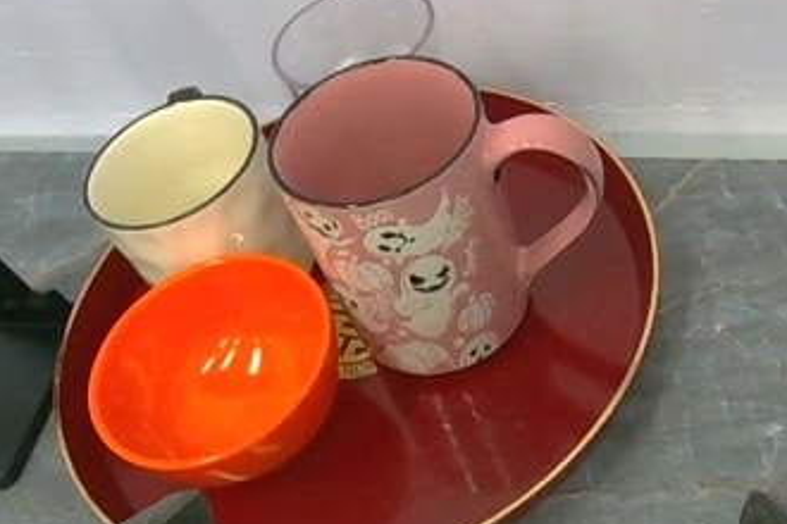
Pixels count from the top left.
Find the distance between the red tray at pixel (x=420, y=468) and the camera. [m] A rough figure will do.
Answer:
About 0.41 meters.
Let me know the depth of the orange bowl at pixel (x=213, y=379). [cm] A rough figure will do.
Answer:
About 43 centimeters.
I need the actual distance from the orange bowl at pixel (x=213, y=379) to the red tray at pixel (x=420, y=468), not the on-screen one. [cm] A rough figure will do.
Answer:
About 10 centimeters.
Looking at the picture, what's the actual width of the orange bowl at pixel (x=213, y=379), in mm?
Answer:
About 112 millimeters.
